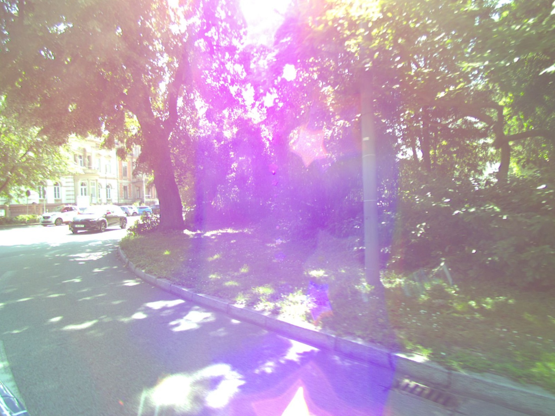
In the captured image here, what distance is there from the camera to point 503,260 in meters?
5.12

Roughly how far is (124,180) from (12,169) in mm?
35840

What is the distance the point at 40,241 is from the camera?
52.1 feet

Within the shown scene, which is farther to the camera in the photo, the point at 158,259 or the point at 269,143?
the point at 269,143

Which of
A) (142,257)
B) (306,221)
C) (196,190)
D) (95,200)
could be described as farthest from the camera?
(95,200)

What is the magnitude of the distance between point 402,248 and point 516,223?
2.11 metres

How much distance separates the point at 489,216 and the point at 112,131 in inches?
709

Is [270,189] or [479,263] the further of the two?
[270,189]

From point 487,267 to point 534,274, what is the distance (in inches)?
27.8

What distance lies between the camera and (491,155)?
15.9 meters

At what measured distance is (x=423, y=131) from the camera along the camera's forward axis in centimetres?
1015

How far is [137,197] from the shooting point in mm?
69436

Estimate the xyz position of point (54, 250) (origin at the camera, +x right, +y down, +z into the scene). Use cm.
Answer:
(-817, 150, 1289)

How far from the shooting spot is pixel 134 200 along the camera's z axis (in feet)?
223

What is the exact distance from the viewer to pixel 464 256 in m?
5.63

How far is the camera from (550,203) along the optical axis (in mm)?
5278

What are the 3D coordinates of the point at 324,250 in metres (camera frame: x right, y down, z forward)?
(1.21, 1.08, 9.21)

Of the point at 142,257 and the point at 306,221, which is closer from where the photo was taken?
the point at 142,257

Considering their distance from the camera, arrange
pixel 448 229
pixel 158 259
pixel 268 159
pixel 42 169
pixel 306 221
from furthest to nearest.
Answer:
pixel 42 169, pixel 268 159, pixel 306 221, pixel 158 259, pixel 448 229

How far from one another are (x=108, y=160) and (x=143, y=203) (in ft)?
30.6

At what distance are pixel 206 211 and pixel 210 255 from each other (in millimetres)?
10272

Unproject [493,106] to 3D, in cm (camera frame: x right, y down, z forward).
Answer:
(389, -180, 647)

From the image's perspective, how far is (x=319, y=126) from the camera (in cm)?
803
